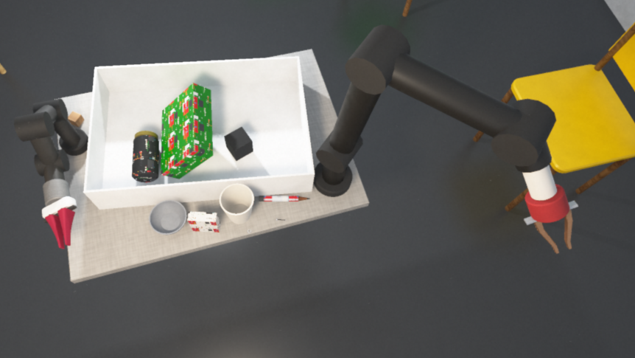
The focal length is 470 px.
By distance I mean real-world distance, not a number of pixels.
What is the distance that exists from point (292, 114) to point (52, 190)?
70.4 centimetres

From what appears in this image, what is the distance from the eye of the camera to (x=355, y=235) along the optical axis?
2.11 m

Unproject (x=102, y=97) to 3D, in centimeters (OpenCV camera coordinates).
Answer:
(-64.2, -24.2, 140.5)

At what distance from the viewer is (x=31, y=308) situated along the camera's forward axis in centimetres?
188.3

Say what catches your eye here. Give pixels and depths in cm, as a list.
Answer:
- jar (145, 156): 132.0 cm
- marker (281, 198): 135.9 cm
- box (186, 132): 128.3 cm
- block (239, 143): 136.5 cm

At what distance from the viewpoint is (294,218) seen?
1.35 m

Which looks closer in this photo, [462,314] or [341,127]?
[341,127]

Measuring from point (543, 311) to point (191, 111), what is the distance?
167.8cm

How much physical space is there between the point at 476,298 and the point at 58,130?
1.70 m

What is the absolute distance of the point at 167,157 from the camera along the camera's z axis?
52.37 inches

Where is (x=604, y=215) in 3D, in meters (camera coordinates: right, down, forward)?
(1.352, 0.174, 2.243)

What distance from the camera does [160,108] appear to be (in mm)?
1471

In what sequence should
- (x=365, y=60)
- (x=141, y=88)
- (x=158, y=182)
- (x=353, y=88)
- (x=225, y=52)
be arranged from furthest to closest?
(x=225, y=52), (x=141, y=88), (x=158, y=182), (x=353, y=88), (x=365, y=60)

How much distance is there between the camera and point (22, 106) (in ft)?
7.42

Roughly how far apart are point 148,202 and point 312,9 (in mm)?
1732

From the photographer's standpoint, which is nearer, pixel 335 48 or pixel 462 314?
pixel 462 314

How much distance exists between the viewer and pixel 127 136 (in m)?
1.42

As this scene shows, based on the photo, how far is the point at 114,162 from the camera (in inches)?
54.48
